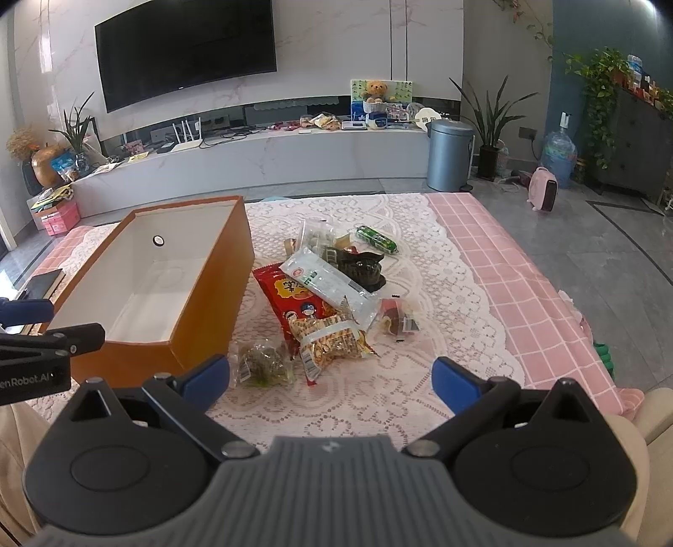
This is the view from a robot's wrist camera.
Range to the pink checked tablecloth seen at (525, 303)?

About 41.6 cm.

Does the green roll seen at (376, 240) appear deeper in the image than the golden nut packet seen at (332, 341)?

Yes.

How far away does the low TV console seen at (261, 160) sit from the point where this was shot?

About 172.0 cm.

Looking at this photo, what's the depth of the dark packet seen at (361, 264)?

About 42.4 cm.

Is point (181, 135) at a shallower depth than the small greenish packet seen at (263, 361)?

No.

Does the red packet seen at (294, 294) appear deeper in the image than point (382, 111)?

No.

